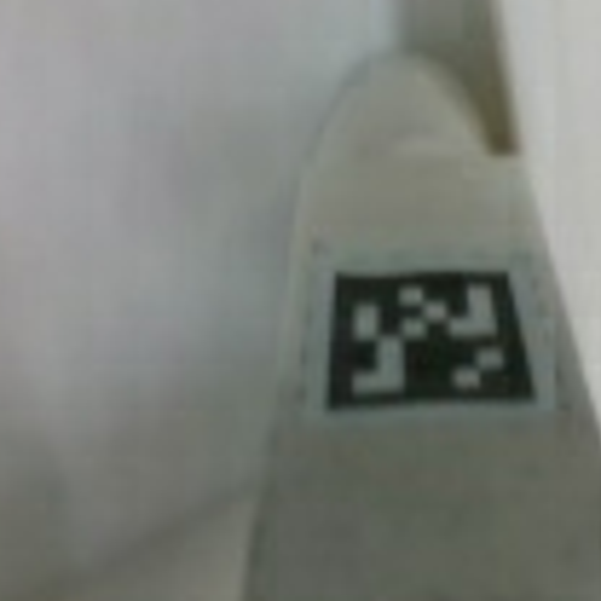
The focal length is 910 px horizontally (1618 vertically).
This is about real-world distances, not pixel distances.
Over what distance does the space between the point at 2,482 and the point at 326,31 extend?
73mm

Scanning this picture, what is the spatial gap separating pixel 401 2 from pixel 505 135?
0.020m

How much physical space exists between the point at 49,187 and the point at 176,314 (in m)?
0.023

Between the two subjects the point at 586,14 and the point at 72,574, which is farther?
the point at 72,574

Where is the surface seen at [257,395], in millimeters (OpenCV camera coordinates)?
(-7, 9, 159)

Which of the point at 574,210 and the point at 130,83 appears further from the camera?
the point at 130,83

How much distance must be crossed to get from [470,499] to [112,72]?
0.092 metres

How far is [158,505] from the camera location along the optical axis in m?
0.164

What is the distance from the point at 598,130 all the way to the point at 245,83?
5.6 centimetres

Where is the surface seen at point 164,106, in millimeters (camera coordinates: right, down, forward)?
(-22, -18, 150)

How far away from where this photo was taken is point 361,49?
146mm

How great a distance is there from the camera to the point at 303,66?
14.7cm

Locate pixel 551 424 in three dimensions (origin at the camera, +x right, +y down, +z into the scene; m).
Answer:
(0.022, 0.006, 0.079)

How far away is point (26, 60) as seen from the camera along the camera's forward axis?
0.490ft

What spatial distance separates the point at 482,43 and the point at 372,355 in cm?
6.6

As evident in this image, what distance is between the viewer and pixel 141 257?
6.11 inches

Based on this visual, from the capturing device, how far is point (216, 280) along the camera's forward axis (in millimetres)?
155

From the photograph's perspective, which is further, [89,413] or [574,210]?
[89,413]

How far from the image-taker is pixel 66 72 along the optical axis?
15.0cm

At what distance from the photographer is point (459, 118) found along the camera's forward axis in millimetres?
136

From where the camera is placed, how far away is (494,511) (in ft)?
0.238
